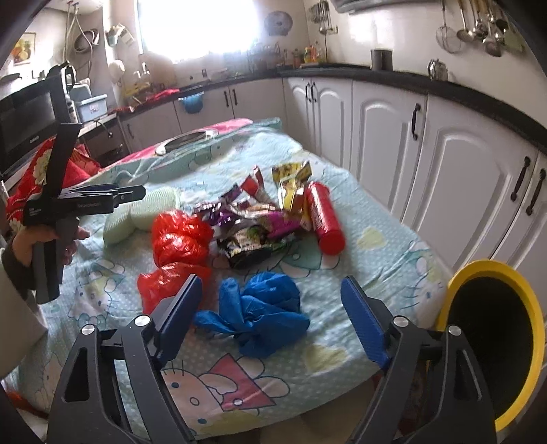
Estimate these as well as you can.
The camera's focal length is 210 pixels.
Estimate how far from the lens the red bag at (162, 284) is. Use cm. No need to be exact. Approximately 14 cm.
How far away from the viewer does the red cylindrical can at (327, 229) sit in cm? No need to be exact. Approximately 19 cm.
